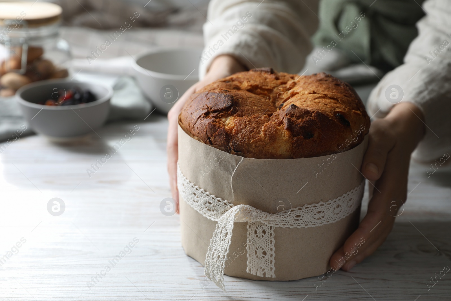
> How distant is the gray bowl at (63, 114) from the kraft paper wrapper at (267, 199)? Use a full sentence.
Going straight from the kraft paper wrapper at (267, 199) to the gray bowl at (63, 114) covers 36.7 cm.
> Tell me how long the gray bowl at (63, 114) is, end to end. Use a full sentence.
A ruler laid along the gray bowl at (63, 114) would read about 11.9 cm.
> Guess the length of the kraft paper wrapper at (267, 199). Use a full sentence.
The span of the kraft paper wrapper at (267, 199) along its longest direction is 16.1 cm.
